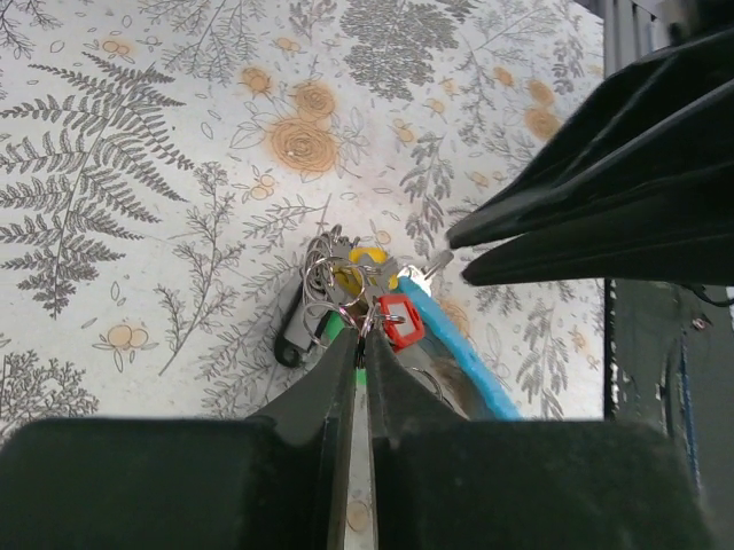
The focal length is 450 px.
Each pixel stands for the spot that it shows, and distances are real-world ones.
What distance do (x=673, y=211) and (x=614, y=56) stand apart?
0.456 m

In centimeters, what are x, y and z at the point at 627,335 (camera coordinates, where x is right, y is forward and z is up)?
(17.9, 30.6, -3.8)

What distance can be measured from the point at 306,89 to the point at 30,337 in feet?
0.702

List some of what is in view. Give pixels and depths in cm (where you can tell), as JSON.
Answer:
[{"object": "keyring", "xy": [368, 316]}, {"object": "red tag", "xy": [405, 327], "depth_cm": 17.6}, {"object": "grey clip", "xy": [297, 327], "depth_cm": 22.2}]

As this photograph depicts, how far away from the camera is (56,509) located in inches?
1.18

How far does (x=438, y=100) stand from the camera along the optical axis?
34.2 centimetres

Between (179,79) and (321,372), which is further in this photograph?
(179,79)

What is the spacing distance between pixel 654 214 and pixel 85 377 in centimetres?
21.7

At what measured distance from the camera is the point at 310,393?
0.298 ft

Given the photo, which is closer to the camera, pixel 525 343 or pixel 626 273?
pixel 626 273

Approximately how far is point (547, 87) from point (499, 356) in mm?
275

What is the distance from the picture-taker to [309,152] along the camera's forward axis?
277 millimetres

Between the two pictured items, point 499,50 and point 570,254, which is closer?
point 570,254

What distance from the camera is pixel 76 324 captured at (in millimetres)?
193

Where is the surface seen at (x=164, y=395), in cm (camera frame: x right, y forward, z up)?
(-9.0, 19.4, -5.0)

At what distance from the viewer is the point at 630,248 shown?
0.116 m

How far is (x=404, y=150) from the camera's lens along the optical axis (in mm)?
306

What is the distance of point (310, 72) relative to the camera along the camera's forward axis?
0.305m
